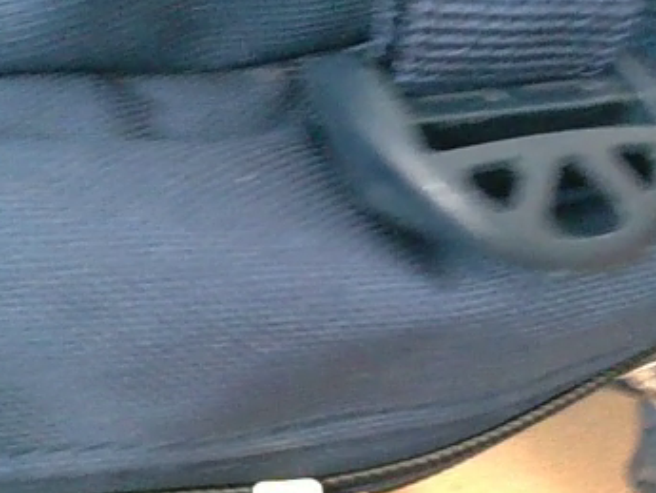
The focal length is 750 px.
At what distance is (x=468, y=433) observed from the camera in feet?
0.25

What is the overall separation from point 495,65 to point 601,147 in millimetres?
12

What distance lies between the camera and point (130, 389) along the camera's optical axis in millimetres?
61

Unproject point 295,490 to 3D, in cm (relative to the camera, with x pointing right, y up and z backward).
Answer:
(-0.3, -2.4, -7.2)

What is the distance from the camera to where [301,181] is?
6.9 centimetres

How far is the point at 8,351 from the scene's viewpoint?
0.193ft

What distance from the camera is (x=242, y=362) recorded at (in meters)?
0.06

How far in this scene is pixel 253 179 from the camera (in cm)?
6.7

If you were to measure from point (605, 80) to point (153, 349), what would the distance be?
48mm

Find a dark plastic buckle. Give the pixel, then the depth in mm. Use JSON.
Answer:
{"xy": [520, 172], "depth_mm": 67}

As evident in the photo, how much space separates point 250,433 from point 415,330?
0.02 metres

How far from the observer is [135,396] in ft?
0.20

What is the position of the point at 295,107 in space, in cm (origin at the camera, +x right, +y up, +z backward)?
(-0.3, 1.3, -7.3)

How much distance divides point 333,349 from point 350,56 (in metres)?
0.03

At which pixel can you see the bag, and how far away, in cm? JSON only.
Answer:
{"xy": [158, 305], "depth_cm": 6.1}

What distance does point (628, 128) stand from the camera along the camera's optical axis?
0.07m
